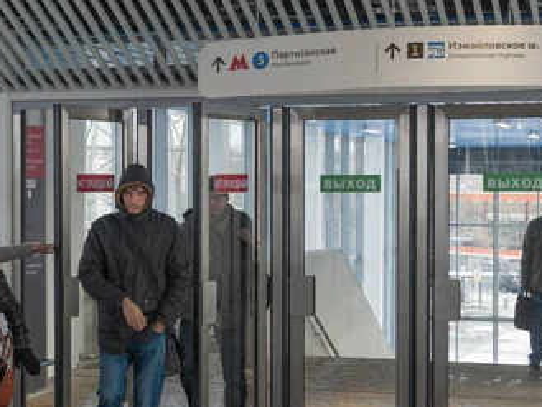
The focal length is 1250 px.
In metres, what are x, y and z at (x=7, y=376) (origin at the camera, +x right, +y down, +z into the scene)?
(-1.38, 0.90, 6.45)

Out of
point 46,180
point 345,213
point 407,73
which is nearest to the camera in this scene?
point 407,73

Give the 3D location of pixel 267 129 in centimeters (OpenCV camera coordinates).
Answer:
(-2, -45, 766)

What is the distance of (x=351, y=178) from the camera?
24.5 ft

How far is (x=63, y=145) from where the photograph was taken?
7456 millimetres

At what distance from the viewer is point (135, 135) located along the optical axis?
801 centimetres

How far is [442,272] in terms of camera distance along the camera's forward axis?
743cm

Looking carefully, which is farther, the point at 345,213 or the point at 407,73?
the point at 345,213

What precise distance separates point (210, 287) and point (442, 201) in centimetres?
146

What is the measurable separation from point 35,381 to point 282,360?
9.24 ft

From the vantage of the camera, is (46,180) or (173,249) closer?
(173,249)

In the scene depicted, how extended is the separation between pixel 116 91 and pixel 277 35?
4.28 ft

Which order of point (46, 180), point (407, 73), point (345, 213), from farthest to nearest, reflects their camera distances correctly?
point (46, 180) → point (345, 213) → point (407, 73)

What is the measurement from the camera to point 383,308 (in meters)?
7.51

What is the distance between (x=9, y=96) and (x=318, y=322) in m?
2.53

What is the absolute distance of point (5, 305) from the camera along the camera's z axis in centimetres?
639

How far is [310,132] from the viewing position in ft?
25.0

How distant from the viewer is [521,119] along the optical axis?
725 centimetres

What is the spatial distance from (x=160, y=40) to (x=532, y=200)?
95.9 inches

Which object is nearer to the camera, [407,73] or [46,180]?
[407,73]

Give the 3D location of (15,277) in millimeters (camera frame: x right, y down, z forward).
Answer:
(-1693, 491, 8191)

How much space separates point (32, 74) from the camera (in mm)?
8018

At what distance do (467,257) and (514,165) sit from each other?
2.00 ft
